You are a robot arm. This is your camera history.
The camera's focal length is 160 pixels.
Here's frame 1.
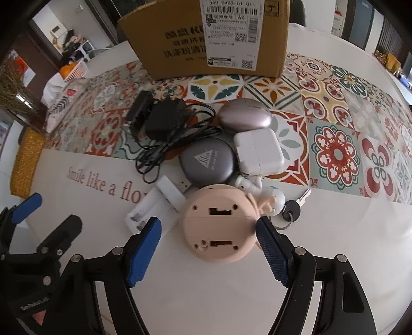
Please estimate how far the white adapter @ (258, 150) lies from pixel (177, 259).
0.139m
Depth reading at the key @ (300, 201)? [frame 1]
0.145m
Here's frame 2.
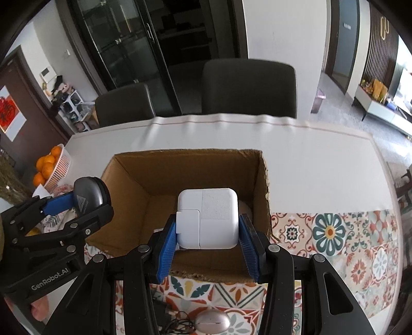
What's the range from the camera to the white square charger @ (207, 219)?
0.105m
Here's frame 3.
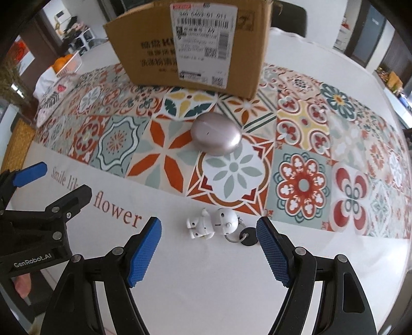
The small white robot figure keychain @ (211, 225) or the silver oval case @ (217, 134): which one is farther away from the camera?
the silver oval case
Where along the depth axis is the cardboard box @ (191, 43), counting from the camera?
0.143m
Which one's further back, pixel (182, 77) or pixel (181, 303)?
pixel (182, 77)
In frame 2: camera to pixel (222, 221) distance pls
0.104m
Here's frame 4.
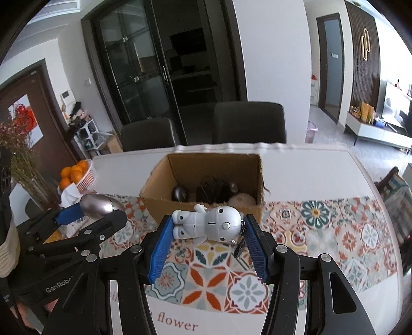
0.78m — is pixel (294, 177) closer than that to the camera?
yes
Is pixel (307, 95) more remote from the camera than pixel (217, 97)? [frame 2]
yes
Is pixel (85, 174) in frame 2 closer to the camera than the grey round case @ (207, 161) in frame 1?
no
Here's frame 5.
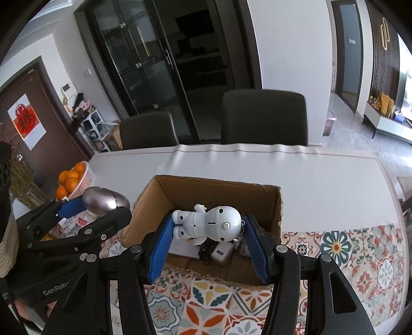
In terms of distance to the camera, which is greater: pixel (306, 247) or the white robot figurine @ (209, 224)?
pixel (306, 247)
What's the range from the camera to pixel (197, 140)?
1.810m
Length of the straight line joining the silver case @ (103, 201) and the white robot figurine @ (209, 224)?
0.099m
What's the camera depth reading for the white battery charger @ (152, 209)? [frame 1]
0.173m
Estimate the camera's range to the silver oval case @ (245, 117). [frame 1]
0.160m
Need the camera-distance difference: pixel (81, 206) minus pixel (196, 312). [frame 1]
0.074m
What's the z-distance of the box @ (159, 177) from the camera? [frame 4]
0.372m
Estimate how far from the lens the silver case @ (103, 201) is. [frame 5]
0.121m
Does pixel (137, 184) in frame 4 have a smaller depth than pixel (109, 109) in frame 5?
yes
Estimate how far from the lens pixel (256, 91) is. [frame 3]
0.191m
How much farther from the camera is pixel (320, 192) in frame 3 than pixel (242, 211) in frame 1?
0.046m
